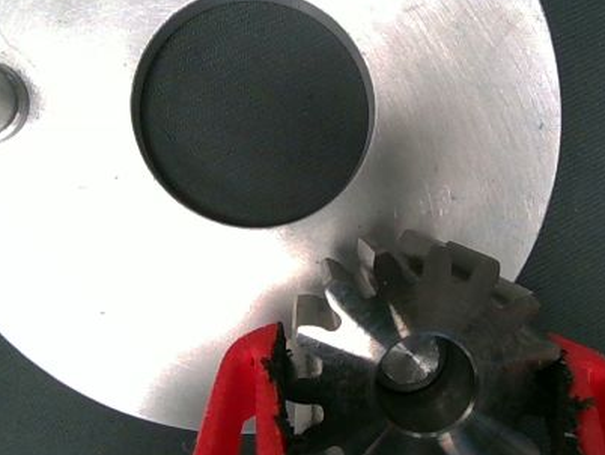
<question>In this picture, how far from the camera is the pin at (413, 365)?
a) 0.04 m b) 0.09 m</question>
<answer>b</answer>
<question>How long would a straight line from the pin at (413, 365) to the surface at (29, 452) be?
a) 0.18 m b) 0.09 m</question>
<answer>b</answer>
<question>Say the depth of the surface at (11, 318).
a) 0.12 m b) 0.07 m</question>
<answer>a</answer>
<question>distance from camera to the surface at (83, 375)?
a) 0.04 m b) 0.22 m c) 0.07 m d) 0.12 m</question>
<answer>d</answer>
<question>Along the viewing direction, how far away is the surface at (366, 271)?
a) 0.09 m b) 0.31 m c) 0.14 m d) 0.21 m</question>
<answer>a</answer>
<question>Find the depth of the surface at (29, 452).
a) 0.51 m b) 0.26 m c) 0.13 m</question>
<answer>c</answer>
